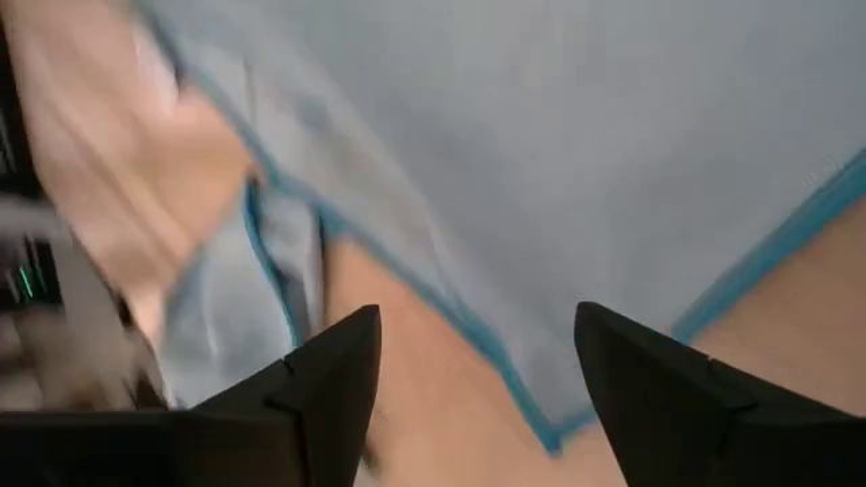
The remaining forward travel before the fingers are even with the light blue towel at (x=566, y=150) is four centimetres.
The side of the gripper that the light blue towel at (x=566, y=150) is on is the right.
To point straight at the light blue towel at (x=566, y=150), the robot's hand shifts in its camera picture up.
